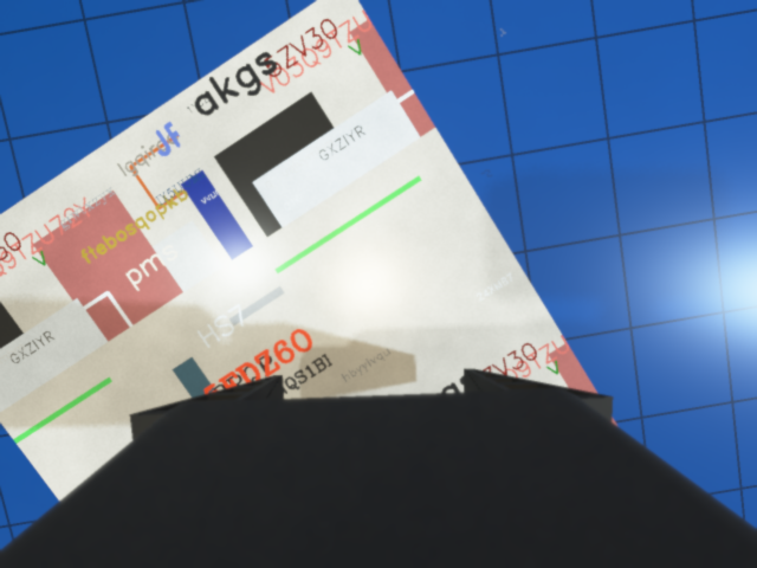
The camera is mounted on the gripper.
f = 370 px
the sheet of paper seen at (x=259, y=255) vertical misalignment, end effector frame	up 4.7cm
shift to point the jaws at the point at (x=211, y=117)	left 6.2cm, up 9.9cm
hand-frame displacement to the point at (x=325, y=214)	left 1.9cm, up 6.3cm, forward 1.7cm
